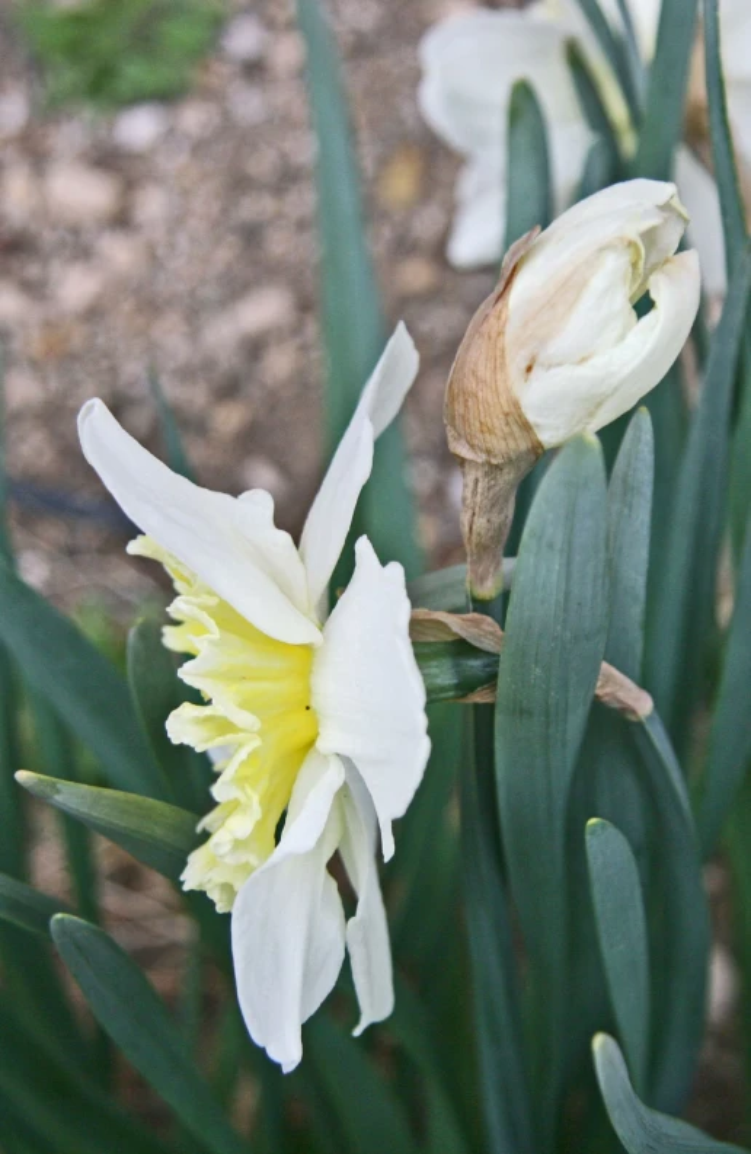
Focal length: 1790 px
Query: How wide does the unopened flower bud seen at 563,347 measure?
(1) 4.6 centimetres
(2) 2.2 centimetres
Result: (2) 2.2 centimetres
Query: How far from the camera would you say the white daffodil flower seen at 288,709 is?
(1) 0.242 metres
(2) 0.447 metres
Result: (1) 0.242 metres
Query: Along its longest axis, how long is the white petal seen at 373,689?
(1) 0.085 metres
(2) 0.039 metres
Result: (2) 0.039 metres
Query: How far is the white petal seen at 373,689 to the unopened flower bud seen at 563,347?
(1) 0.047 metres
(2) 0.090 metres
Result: (1) 0.047 metres
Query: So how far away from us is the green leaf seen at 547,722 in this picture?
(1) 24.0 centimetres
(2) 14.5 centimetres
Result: (1) 24.0 centimetres
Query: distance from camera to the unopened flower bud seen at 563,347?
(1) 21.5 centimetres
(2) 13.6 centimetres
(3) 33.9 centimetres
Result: (1) 21.5 centimetres
